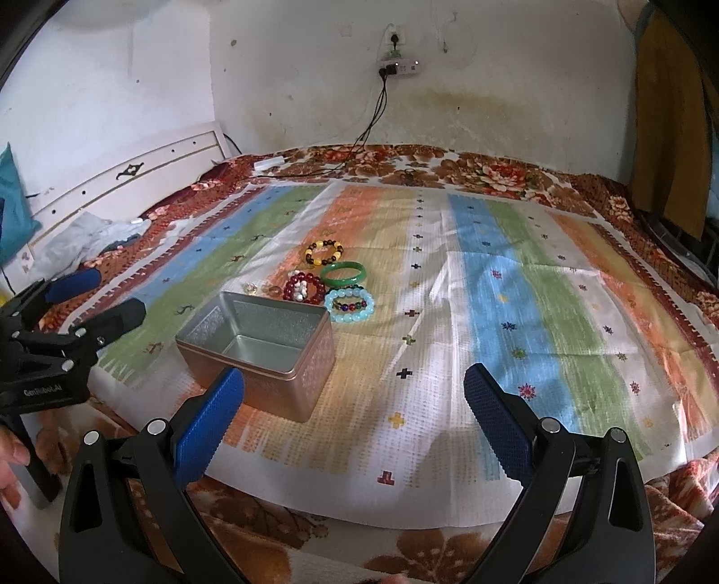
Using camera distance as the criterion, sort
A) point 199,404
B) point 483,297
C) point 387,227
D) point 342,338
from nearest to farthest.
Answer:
1. point 199,404
2. point 342,338
3. point 483,297
4. point 387,227

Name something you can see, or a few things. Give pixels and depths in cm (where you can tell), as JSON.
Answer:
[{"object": "striped cloth", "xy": [517, 292], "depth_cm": 39.1}, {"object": "pale blue bead bracelet", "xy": [350, 306]}, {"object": "green bangle", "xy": [343, 275]}, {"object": "red bead bracelet", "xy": [304, 289]}, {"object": "floral blanket", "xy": [472, 171], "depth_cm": 91.4}, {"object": "yellow-and-brown bead bracelet", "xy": [323, 253]}]

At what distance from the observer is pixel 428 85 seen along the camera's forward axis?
87.4 cm

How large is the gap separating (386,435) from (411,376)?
73mm

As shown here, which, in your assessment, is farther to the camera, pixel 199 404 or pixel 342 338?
pixel 342 338

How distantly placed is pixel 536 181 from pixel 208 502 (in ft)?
3.980

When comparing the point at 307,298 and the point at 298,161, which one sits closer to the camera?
the point at 307,298

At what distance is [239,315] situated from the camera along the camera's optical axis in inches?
12.38

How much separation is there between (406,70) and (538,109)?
0.581 metres

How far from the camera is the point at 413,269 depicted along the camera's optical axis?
45.0cm

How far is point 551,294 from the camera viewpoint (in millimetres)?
381

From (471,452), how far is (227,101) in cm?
167.3

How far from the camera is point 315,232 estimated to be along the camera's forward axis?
0.581 meters

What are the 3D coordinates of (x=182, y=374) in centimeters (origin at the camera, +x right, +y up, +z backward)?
(-21.1, -9.7, -27.3)

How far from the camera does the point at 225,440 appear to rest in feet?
0.702

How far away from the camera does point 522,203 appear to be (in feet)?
2.488

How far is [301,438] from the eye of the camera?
0.221 meters

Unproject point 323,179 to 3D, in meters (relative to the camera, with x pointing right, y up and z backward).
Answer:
(-0.127, 0.413, -0.932)
